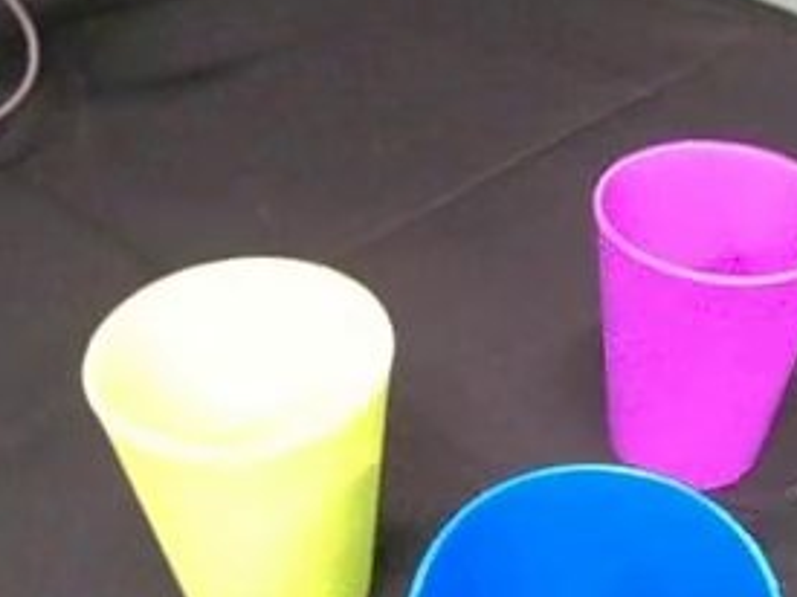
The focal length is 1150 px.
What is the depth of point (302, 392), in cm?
27.2
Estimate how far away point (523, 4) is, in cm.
57.7
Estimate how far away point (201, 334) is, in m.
0.261
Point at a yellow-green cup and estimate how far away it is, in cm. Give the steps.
Pixel: (239, 375)
Edges: (145, 511), (387, 392)
Apparent span = √((387 - 145)² + (511 - 392)²) = 270 px
Actual span ≈ 5.7 cm
Distance from the camera = focal length · actual span / apparent span = 1150 · 5.7 / 270 = 24.3 cm
